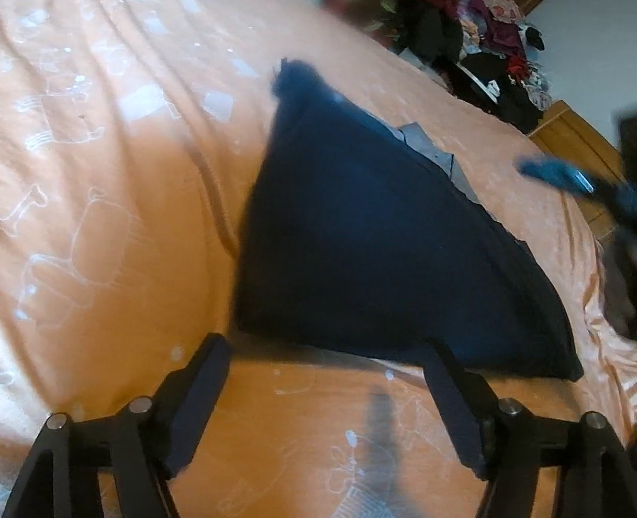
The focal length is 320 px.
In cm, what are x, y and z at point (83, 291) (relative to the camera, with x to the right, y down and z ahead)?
(-9.5, 1.3, 10.5)

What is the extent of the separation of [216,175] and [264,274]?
0.235 ft

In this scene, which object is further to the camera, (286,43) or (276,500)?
(286,43)

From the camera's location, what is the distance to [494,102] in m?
1.335

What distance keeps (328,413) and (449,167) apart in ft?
1.579

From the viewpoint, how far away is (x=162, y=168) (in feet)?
0.524

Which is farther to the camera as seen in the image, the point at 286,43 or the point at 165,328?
the point at 286,43

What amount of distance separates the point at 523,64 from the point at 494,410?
2.117 metres

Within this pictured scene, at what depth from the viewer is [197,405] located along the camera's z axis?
0.274ft

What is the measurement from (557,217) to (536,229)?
10.14 inches

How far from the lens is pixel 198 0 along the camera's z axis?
32.9 cm

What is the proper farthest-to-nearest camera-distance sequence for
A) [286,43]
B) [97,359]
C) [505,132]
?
[505,132] → [286,43] → [97,359]

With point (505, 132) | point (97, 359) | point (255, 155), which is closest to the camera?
point (97, 359)

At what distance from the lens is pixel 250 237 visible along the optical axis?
17.2cm

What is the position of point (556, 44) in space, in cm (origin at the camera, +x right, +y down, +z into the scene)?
(159.3, -144.9, 136.4)

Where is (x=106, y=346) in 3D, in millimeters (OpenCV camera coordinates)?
(-82, 34, 102)

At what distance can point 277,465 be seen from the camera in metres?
0.115

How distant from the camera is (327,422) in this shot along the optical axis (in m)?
0.140

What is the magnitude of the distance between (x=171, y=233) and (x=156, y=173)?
3.9 centimetres

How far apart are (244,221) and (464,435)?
0.151m

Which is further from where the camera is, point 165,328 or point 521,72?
point 521,72

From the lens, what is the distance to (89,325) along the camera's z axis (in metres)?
0.101

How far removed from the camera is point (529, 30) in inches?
55.36
